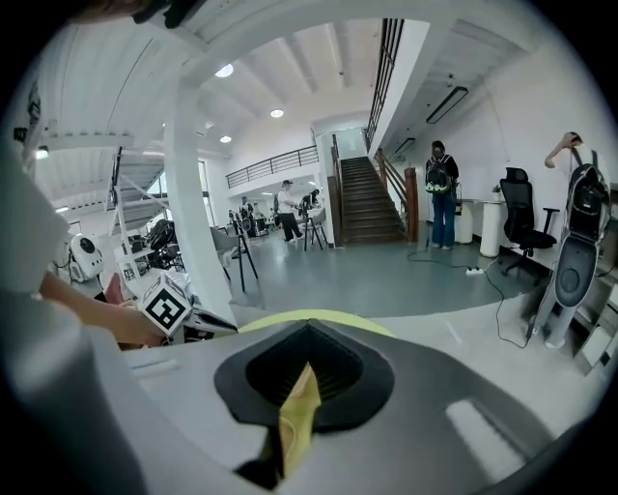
depth of the point at (293, 261) 2.29 meters
whats closer to the camera the point at (384, 265) or the point at (430, 285) the point at (430, 285)
Depth estimate for the point at (187, 160), please. 0.90 meters
Quick one: depth of the point at (378, 234)? 2.59 meters
How far back from the lens is the point at (412, 303)? 0.95 meters
What is the depth value of the point at (365, 228)? 2.75 meters
How far from the point at (365, 228) is the point at (293, 261)? 1.55 meters
